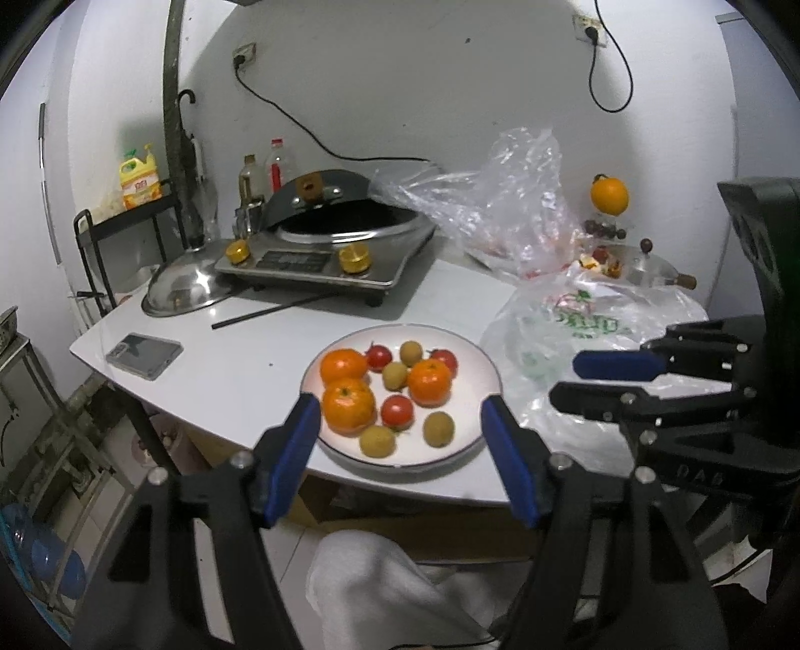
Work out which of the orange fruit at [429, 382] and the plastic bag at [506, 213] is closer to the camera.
The orange fruit
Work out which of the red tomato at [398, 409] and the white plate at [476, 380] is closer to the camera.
The red tomato
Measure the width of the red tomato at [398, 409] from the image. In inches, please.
1.0 in
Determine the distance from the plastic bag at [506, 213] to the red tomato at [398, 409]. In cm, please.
37.1 cm
